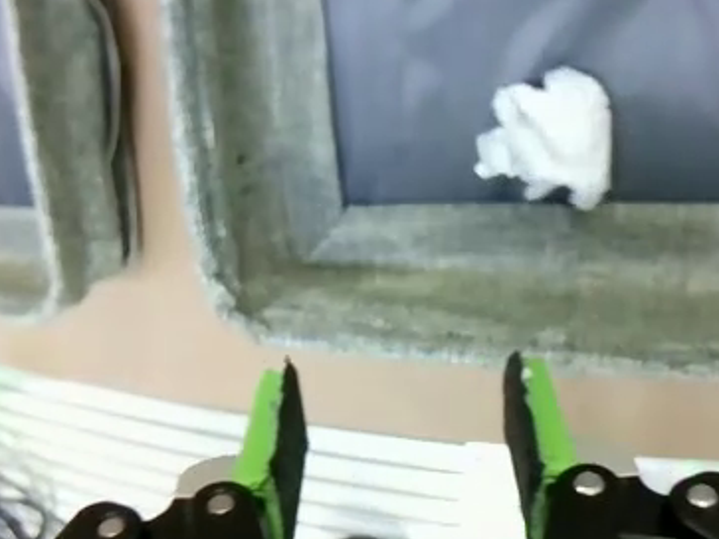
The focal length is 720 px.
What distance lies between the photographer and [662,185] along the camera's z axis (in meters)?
0.292

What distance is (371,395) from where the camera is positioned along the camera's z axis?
38.5 centimetres

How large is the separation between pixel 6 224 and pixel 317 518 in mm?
384

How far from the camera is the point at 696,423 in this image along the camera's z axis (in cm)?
33.8

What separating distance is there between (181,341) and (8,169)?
0.476 feet

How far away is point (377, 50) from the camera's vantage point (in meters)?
0.304

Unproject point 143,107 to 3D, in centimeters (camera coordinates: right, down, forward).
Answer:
(-11.1, -8.1, 35.5)

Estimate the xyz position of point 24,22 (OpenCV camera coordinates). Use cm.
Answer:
(-14.5, -10.3, 27.7)

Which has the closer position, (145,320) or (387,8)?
(387,8)

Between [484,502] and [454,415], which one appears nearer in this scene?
[454,415]

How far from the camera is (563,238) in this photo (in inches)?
12.13

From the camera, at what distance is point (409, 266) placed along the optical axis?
0.328 meters

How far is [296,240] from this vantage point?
346mm

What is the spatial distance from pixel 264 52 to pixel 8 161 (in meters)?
0.183

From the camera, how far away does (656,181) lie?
0.959 ft

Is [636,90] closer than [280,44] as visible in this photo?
Yes

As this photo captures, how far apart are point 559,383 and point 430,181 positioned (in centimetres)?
12.1

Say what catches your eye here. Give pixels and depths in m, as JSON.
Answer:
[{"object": "crumpled white paper ball", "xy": [547, 139], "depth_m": 0.275}]
